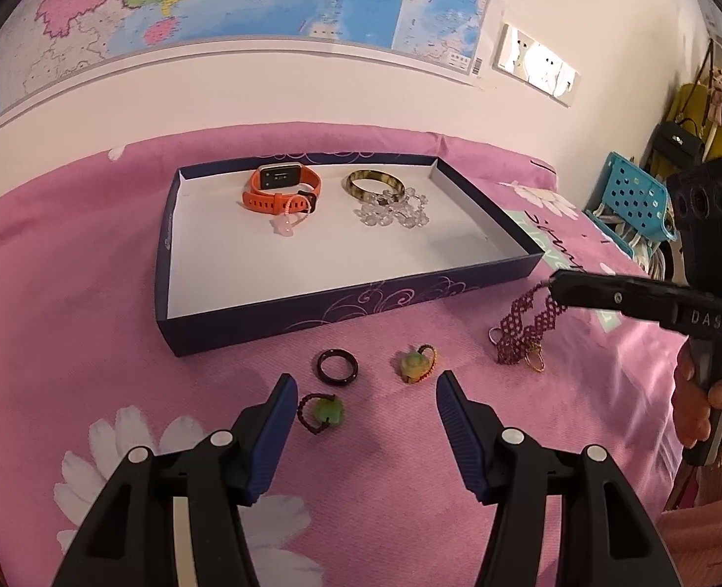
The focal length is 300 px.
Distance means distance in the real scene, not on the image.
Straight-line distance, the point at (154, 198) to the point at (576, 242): 525 millimeters.
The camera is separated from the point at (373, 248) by 237 millimeters.
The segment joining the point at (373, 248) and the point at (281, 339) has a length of 108 millimeters.
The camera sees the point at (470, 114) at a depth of 400 millimeters.
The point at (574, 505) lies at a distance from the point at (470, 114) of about 505 millimeters.
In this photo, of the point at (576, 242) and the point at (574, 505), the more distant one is the point at (576, 242).
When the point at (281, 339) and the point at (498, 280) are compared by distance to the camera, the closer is the point at (281, 339).
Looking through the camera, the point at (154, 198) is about 245 millimeters away.
